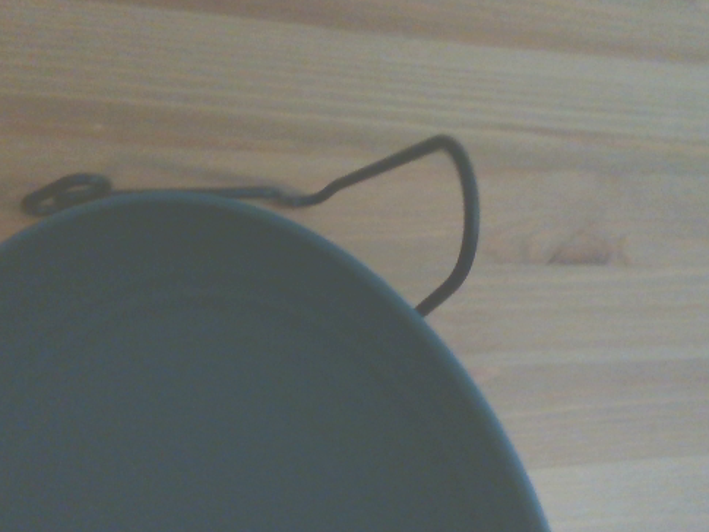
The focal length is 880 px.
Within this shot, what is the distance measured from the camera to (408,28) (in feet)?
1.328

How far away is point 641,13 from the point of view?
44.6cm

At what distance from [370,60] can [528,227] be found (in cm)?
10.4

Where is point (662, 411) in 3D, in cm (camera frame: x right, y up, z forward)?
(14.7, -6.9, 41.7)

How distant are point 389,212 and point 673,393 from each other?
0.540 feet

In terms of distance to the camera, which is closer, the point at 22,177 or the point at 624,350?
the point at 22,177

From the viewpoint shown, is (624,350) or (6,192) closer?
(6,192)

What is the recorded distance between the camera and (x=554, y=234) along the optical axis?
41.1 cm

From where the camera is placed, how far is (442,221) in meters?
0.394

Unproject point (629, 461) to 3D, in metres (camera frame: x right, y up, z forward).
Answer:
(0.128, -0.091, 0.408)

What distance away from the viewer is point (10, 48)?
1.146 feet

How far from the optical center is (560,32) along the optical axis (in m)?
0.430

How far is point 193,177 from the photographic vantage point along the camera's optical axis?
36.2cm

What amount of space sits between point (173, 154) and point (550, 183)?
0.569ft

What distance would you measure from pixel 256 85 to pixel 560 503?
0.746 feet

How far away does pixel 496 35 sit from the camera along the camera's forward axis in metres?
0.419

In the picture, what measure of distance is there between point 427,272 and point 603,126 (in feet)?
0.395

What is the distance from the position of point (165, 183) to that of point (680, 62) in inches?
10.50

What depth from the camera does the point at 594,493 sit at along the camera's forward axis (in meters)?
0.400

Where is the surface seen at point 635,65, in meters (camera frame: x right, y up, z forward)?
(0.140, 0.100, 0.441)
